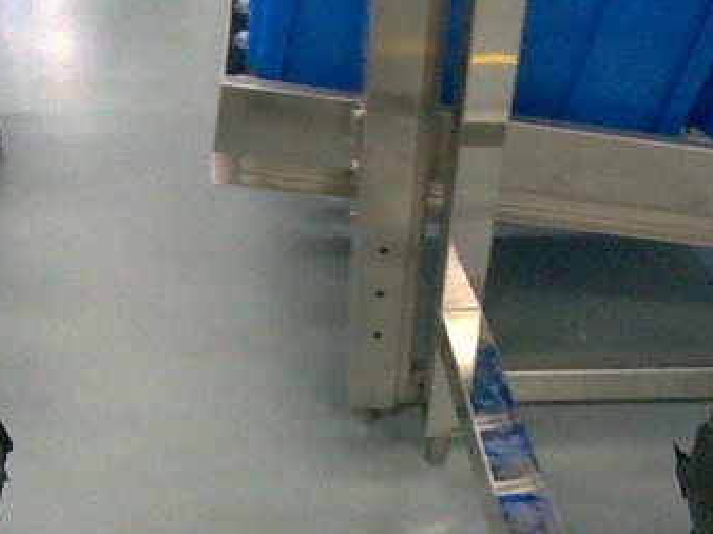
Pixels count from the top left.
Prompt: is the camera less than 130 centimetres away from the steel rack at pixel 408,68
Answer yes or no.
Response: yes

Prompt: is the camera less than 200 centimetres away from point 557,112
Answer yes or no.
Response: yes

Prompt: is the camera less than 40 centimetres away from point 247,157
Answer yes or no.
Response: no

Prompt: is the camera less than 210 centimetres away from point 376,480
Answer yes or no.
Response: yes

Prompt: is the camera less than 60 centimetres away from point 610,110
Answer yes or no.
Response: no

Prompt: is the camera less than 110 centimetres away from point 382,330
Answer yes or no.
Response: yes

